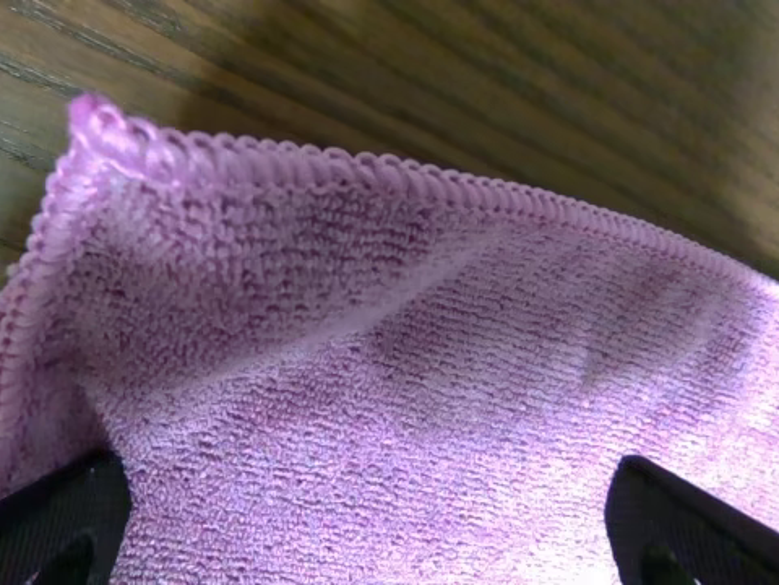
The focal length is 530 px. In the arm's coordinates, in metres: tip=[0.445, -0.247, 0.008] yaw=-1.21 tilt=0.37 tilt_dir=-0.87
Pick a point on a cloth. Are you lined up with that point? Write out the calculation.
Cloth: pixel (369, 343)
Going straight down, the gripper lands at: (336, 444)
Error right in the picture: about 0.006 m
Error up in the picture: about 0.022 m
Picture right, in the arm's axes = (cos(yaw), sin(yaw)) = (cos(-1.21), sin(-1.21)) = (0.353, -0.936)
Picture up, in the arm's axes = (-sin(yaw), cos(yaw)) = (0.936, 0.353)
Move = error right * picture right + error up * picture up = 0.006 * (0.353, -0.936) + 0.022 * (0.936, 0.353) = (0.023, 0.002) m
Goal = tip + move = (0.445, -0.247) + (0.023, 0.002) = (0.468, -0.245) m
Length of the move = sqrt(0.023^2 + 0.002^2) = 0.023 m
Lined up (within 0.02 m)? 0.023 >= 0.02, so no
